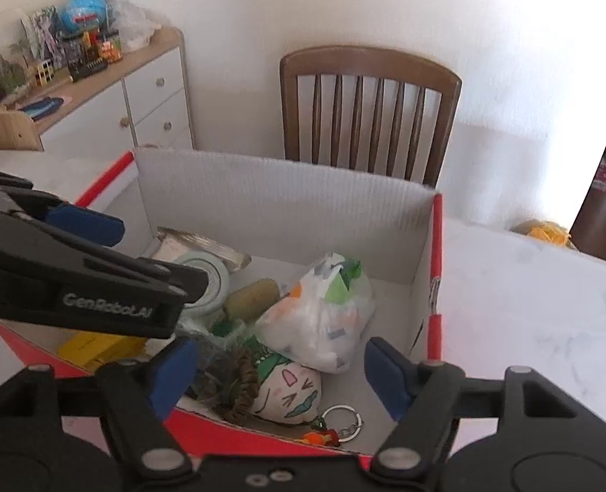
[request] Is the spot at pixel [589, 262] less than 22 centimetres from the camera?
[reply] No.
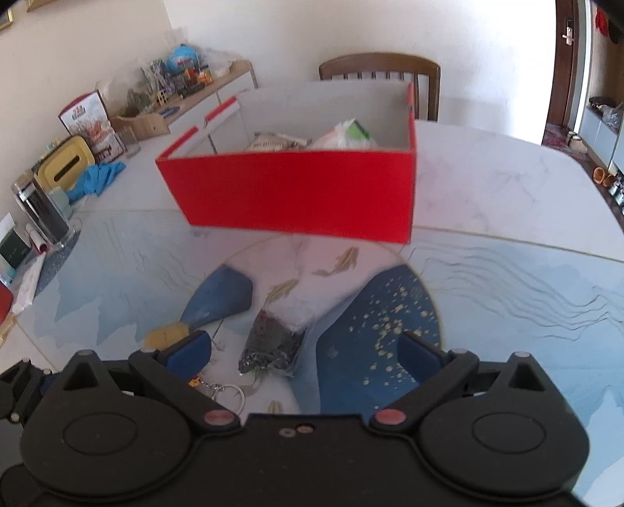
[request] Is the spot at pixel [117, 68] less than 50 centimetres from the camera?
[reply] No.
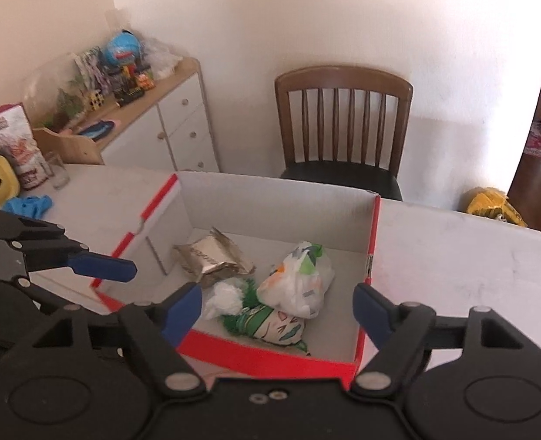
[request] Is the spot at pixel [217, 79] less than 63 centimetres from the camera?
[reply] No.
